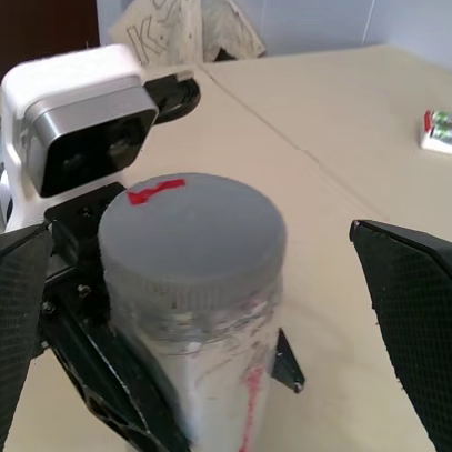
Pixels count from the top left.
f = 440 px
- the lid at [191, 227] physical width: 1.8 in.
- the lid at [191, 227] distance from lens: 4.4 in.
